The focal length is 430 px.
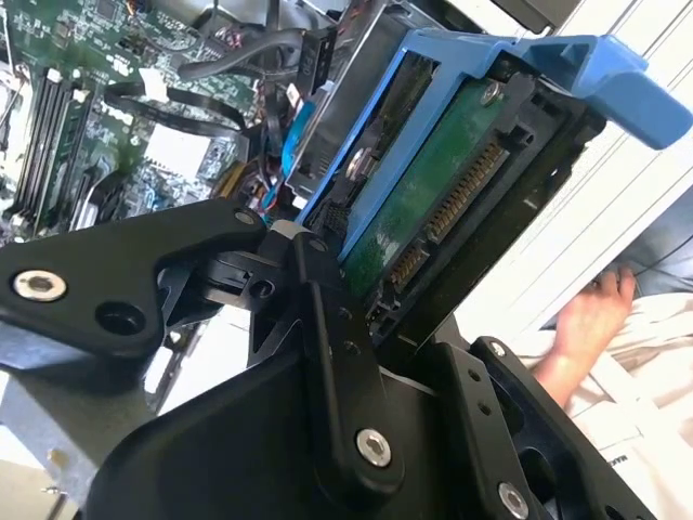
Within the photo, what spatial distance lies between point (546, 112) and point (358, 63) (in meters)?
0.16

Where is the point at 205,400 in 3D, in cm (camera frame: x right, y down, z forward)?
(-2.2, 2.2, 6.6)

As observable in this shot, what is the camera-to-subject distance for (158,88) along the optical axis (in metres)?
0.25

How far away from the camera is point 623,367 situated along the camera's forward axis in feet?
2.09

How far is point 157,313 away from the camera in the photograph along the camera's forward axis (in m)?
0.07

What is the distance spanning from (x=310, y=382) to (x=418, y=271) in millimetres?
39

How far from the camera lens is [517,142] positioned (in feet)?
0.28

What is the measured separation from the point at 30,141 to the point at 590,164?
1.668ft

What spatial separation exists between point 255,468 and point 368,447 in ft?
0.06

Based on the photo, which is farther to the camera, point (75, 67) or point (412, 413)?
point (75, 67)

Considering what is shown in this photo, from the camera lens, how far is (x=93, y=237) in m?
0.08

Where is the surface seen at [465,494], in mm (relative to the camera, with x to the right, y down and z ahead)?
(20, 39, 70)

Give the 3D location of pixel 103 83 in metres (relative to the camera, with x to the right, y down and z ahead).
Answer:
(-0.196, -0.142, 0.344)

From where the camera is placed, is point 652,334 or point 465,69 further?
point 652,334

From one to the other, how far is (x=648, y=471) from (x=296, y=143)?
2.100ft

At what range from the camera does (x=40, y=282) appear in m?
0.06

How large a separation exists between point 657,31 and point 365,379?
0.43m

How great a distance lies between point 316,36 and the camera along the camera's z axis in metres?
0.15

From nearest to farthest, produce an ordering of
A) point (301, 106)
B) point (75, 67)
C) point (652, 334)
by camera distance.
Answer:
point (301, 106), point (75, 67), point (652, 334)

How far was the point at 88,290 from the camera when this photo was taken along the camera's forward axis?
0.07m

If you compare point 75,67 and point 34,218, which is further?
point 34,218

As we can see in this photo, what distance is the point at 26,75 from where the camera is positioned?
1.106ft

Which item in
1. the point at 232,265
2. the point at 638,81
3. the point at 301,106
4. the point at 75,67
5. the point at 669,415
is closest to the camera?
the point at 638,81
